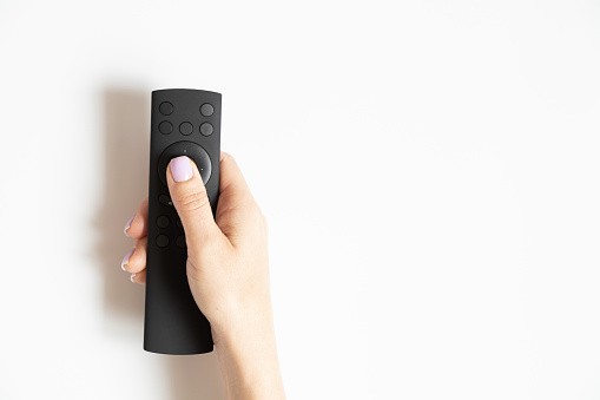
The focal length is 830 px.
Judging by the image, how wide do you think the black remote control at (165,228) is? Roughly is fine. 4 centimetres
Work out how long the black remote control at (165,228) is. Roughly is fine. 16 centimetres
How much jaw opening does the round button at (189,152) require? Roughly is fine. 3 centimetres
